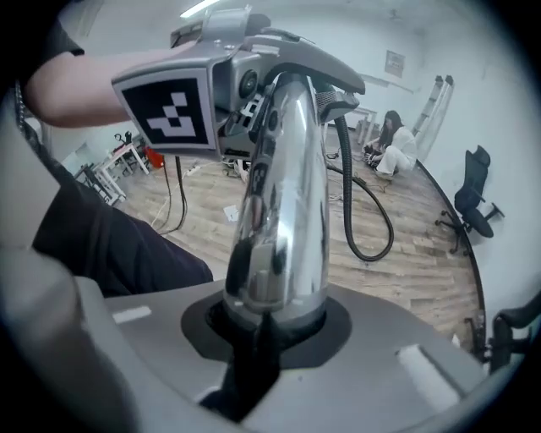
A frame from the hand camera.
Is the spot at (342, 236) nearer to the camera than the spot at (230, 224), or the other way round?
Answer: spot at (342, 236)
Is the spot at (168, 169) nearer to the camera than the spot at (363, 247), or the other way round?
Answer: spot at (363, 247)
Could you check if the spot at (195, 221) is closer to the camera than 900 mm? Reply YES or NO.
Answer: NO
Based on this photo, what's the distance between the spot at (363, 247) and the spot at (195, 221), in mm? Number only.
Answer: 1518
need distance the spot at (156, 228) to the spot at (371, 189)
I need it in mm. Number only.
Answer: 2478
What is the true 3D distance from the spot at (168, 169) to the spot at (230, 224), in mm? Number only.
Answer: 2054
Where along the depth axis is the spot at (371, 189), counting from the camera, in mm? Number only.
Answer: 1260
